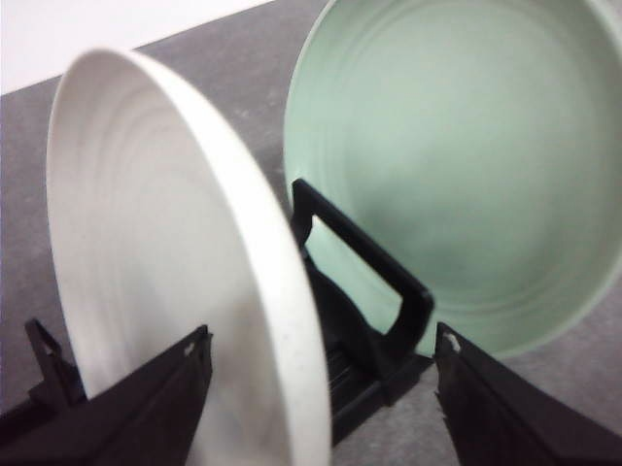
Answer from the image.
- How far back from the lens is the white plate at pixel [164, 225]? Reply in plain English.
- Depth: 188 mm.
